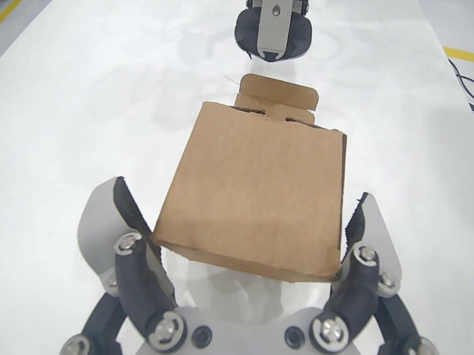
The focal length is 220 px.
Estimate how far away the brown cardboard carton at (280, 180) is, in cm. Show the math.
Real span ≈ 7.7 cm
Opposite edges: (181, 158), (341, 194)
Span in pixels = √((341 - 181)² + (194 - 158)²) = 164 px
Distance = focal length × real span / span in pixels = 220 × 7.7 / 164 = 10.3 cm
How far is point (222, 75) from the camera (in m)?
0.241
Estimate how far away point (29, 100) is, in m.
0.210
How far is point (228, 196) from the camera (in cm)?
9.5
